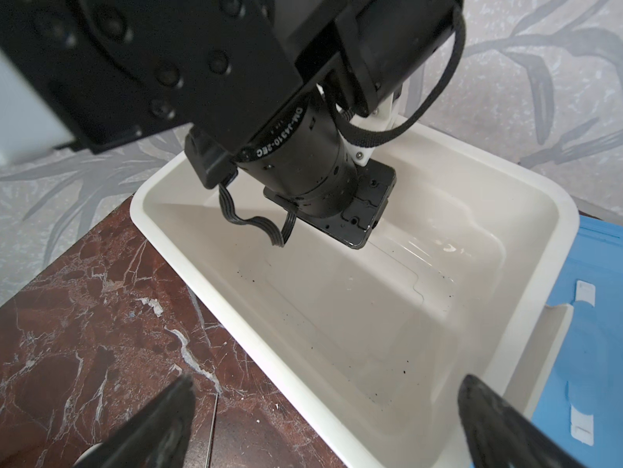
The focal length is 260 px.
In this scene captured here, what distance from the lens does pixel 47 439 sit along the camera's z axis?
1.116 ft

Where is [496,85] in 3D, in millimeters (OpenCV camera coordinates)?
(264, -197, 363)

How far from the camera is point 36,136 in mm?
67

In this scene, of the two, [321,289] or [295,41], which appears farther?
[321,289]

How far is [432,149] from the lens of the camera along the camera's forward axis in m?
0.25

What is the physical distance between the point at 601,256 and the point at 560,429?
0.21 metres

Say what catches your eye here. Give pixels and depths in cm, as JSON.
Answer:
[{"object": "white tub", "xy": [505, 166], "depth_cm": 21.0}]

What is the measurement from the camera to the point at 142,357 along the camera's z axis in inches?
14.51

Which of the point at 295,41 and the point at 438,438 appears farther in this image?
the point at 438,438

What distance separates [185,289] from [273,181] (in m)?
0.33

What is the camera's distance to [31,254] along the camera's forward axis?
50.2cm

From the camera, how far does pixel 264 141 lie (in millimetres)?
115

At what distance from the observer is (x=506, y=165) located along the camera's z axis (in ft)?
0.69

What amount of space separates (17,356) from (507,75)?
2.587ft

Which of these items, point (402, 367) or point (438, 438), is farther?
point (402, 367)

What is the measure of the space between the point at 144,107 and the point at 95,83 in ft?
0.03

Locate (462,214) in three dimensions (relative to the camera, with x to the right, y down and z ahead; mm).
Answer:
(156, -19, 264)

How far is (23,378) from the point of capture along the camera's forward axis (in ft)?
1.26
